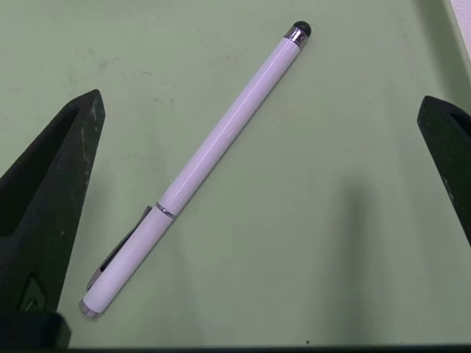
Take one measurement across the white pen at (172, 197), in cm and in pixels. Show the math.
True span ≈ 14.0 cm
Endpoints: (83, 313), (306, 23)
Apparent span = √((306 - 83)² + (313 - 23)²) = 366 px
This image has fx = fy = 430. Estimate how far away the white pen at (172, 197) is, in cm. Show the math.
Distance from the camera = focal length × true span / apparent span = 430 × 14.0 / 366 = 16.4 cm
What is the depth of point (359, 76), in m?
0.173
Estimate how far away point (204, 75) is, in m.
0.175
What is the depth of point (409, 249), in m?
0.162
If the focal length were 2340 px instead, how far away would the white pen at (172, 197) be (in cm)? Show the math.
Distance from the camera = focal length × true span / apparent span = 2340 × 14.0 / 366 = 89.5 cm
